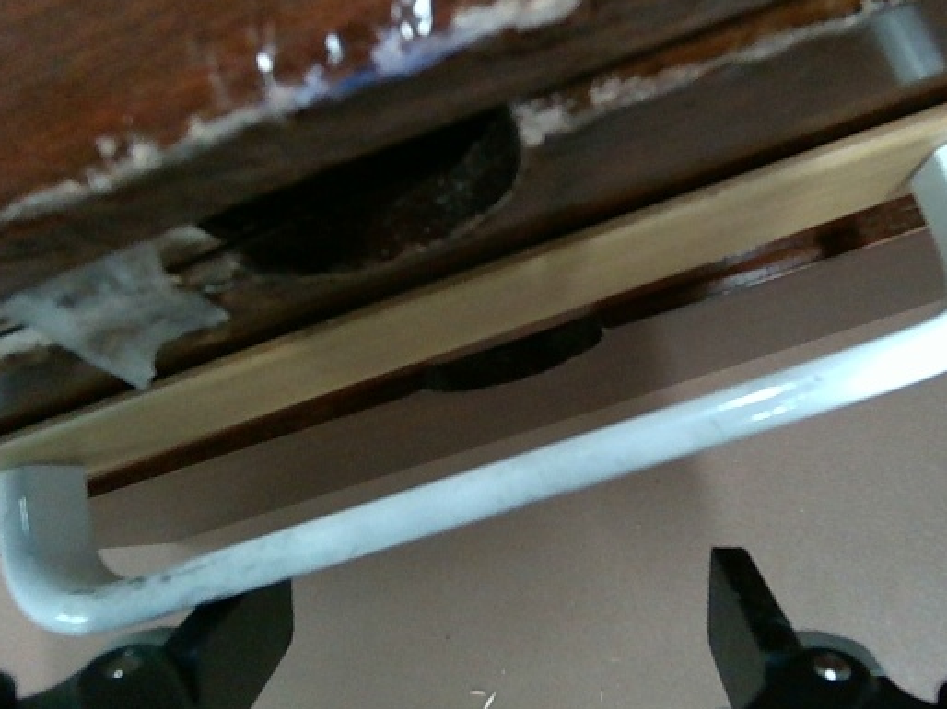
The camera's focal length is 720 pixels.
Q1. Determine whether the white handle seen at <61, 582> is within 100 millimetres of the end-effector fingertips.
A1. Yes

